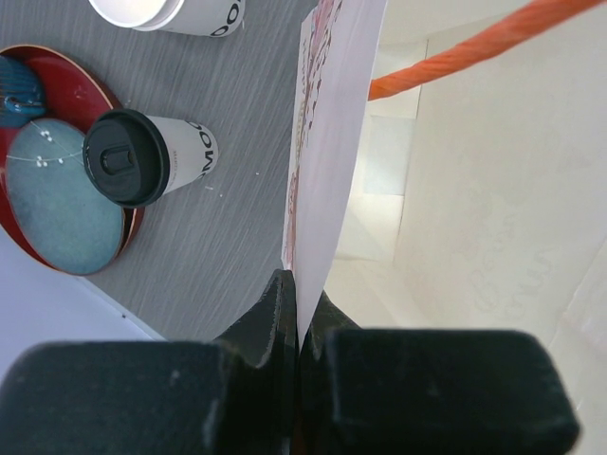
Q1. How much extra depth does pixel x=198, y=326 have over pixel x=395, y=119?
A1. 0.142m

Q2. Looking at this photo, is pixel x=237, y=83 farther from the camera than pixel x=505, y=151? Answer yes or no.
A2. yes

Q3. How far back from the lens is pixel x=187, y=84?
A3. 0.413m

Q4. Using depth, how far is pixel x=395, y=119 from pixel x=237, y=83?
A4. 0.168m

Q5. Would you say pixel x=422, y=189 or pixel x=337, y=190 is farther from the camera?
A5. pixel x=422, y=189

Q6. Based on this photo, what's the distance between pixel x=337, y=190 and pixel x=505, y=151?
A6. 0.277m

